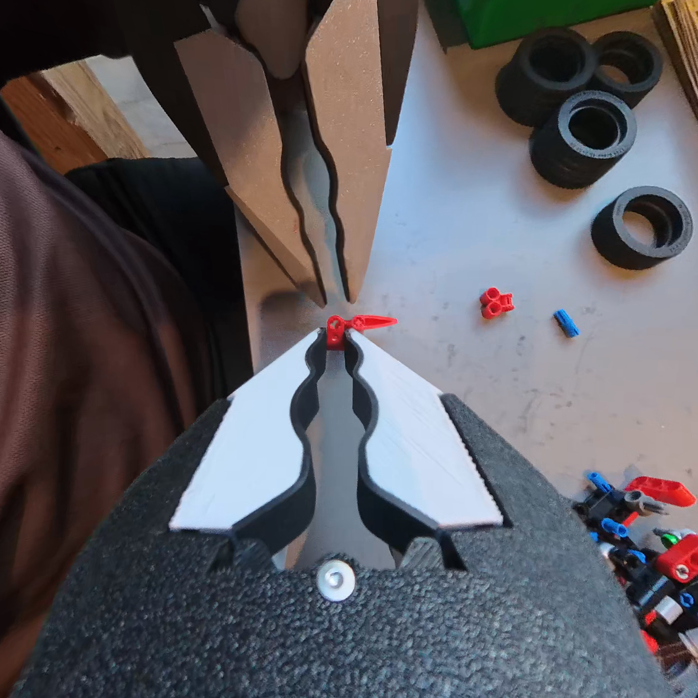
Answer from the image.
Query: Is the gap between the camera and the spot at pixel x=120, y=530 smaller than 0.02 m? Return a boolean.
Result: False
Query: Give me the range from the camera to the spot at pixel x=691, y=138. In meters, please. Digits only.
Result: 0.214
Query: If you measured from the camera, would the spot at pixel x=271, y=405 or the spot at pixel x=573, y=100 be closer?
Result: spot at pixel x=271, y=405
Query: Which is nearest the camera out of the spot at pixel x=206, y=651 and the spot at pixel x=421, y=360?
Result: spot at pixel x=206, y=651
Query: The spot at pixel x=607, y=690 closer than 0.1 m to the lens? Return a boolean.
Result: True
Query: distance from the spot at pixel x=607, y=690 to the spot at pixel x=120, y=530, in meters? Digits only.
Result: 0.077
